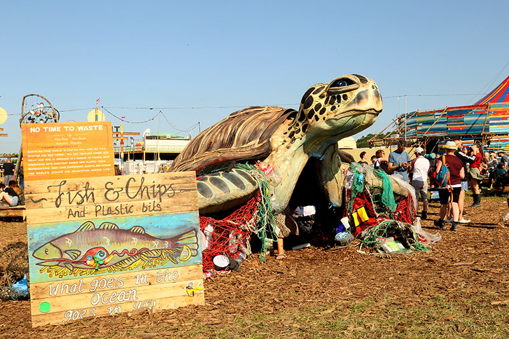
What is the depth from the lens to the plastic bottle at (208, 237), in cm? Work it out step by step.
Edges: (210, 223), (205, 248)
Real size across the view ≈ 31.9 cm
Size in pixels = √((210 − 205)² + (248 − 223)²) = 25 px
Focal length ≈ 460 px
Depth = focal length × real size / size in pixels = 460 × 31.9 / 25 = 587.0 cm
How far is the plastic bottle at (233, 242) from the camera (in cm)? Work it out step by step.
Edges: (233, 231), (233, 254)
Real size across the view ≈ 29.6 cm
Size in pixels = 254 − 231 = 23 px
Depth = focal length × real size / size in pixels = 460 × 29.6 / 23 = 592.0 cm
